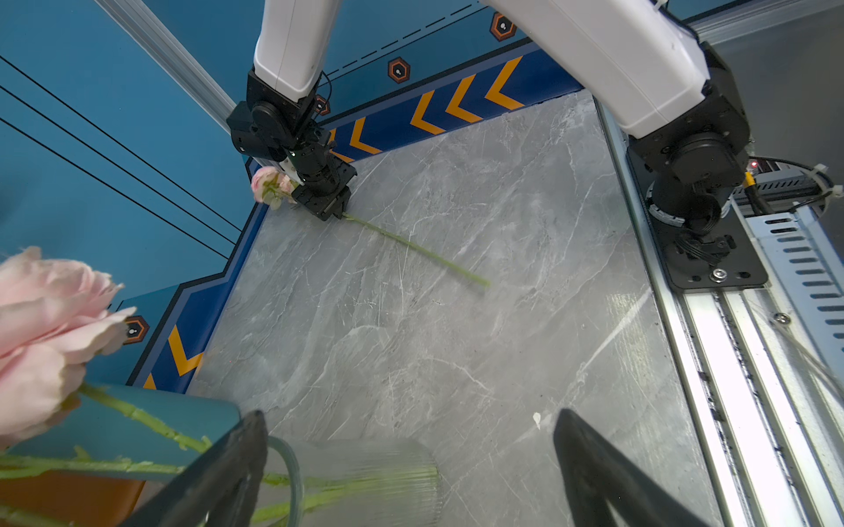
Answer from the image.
> Please estimate the fingertips' distance from the loose pink flower @ (411, 246).
39.0 cm.
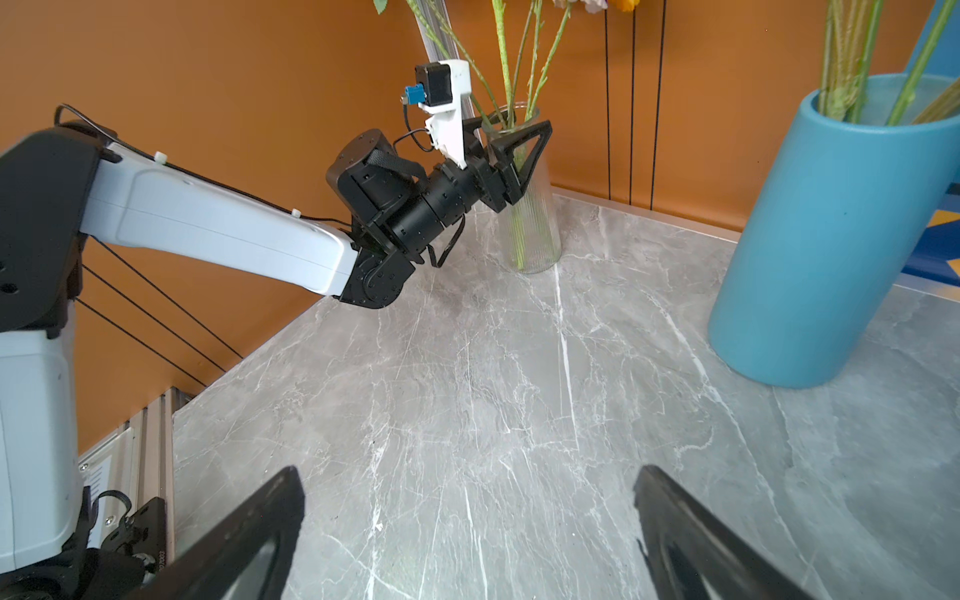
> Please estimate the fingertips' distance from the blue vase @ (831, 234).
26.6 cm.
